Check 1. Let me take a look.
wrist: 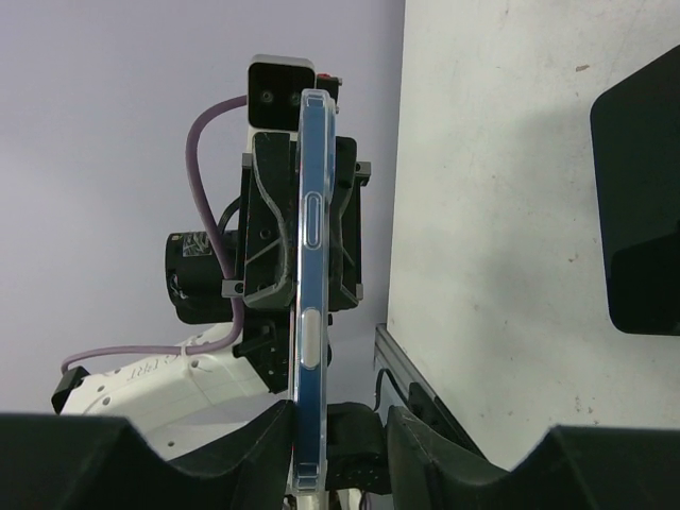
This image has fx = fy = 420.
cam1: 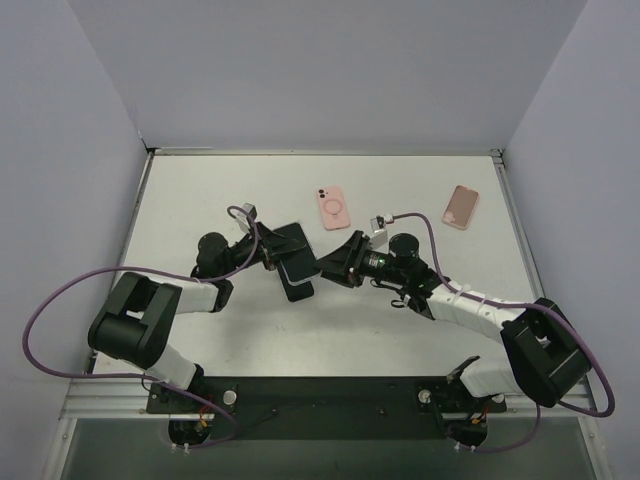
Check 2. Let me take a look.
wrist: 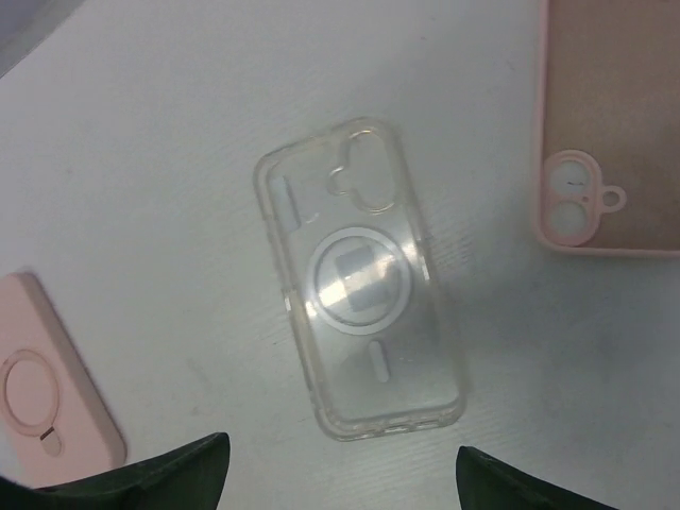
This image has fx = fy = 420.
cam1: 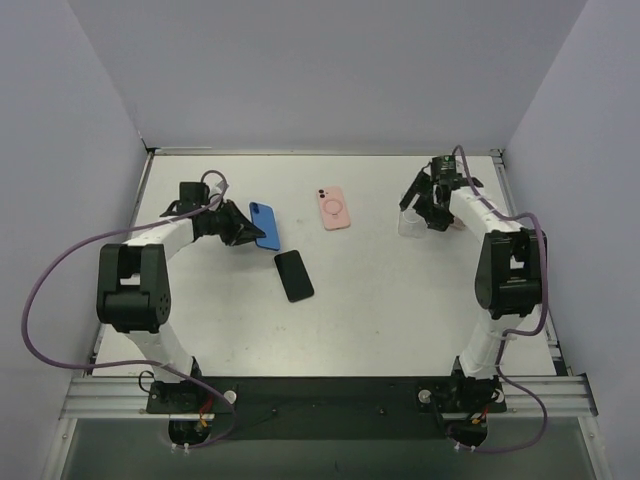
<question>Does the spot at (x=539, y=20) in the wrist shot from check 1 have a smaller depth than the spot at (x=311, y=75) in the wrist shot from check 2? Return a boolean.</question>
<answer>false</answer>
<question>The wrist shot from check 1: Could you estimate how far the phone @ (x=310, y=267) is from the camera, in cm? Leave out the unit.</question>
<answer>13.9</answer>
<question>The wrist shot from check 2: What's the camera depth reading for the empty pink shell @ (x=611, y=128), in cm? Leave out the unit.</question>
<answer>14.9</answer>
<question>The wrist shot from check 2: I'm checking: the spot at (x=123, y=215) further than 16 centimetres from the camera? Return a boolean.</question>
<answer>true</answer>
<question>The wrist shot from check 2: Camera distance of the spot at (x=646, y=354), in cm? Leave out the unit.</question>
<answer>16.3</answer>
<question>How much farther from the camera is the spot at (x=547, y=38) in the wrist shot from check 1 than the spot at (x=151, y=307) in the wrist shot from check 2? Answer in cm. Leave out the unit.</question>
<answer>6.2</answer>
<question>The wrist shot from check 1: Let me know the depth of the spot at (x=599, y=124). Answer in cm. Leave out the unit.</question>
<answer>24.8</answer>
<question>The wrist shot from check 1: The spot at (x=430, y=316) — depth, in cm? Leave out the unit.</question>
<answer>52.1</answer>
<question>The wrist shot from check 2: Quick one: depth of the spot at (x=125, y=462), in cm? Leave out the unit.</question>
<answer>26.5</answer>
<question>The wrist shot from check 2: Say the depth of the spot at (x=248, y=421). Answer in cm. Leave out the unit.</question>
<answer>22.9</answer>
